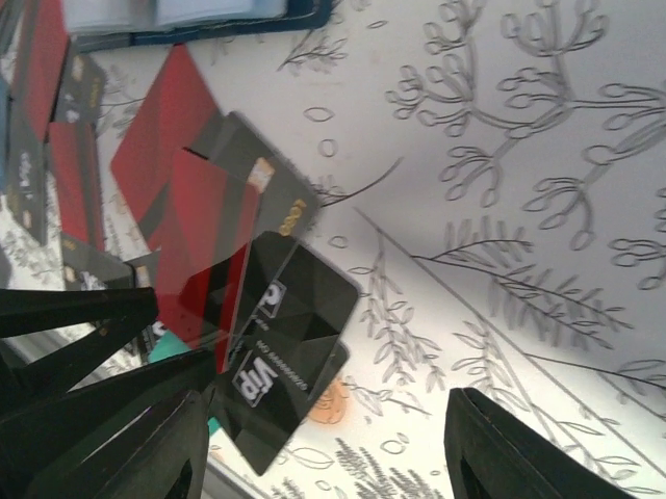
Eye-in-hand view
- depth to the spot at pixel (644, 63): 9.3 cm.
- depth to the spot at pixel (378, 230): 13.8 cm.
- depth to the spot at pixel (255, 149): 16.1 cm.
